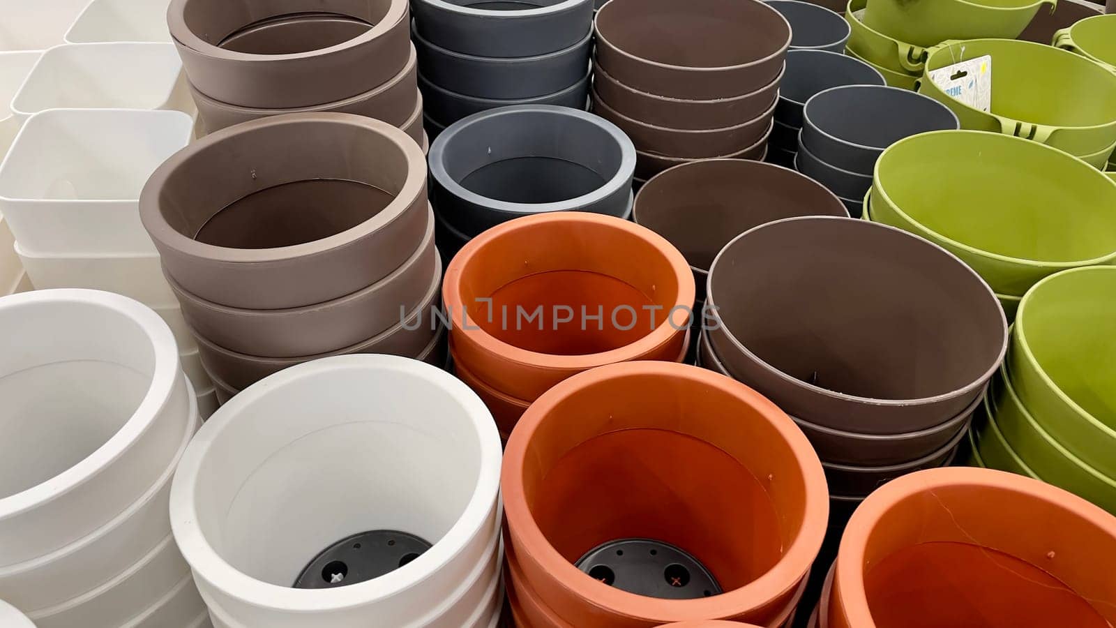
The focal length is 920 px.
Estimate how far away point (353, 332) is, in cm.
55.2
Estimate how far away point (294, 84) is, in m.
0.59
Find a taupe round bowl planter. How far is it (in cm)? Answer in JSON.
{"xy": [854, 324], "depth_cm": 67.9}
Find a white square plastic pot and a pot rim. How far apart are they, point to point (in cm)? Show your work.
White square plastic pot: at (105, 79), depth ≈ 77.2 cm
Pot rim: at (354, 591), depth ≈ 43.0 cm
Gap in the image plane ≈ 43.3 cm
Depth gap = 77.2 - 43.0 = 34.2 cm
Straight-line distance = sqrt(gap in the image plane^2 + depth gap^2) = sqrt(43.3^2 + 34.2^2) = 55.2 cm
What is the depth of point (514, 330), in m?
0.69
